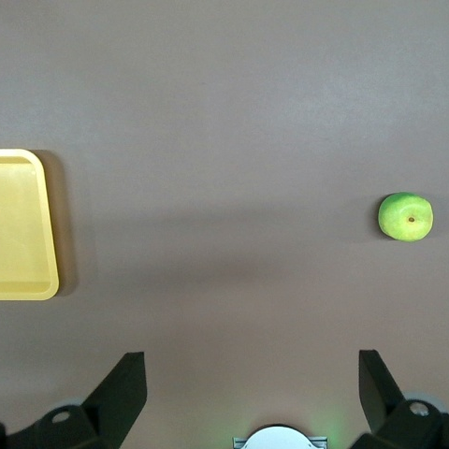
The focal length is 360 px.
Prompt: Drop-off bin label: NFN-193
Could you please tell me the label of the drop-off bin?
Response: NFN-193

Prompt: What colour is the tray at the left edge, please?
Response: The tray is yellow.

Prompt: What's the vertical misalignment between the gripper heading and the apple near (405, 216), seen in the wrist cam?
Response: Up: 29 millimetres.

Prompt: The apple near (405, 216), left or right of the fingertips, and how much?
Response: Right: 211 millimetres.

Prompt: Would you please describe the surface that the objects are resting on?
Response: They are on a plain, smooth-looking grey surface.

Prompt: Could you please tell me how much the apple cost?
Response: Can't tell from the photo.

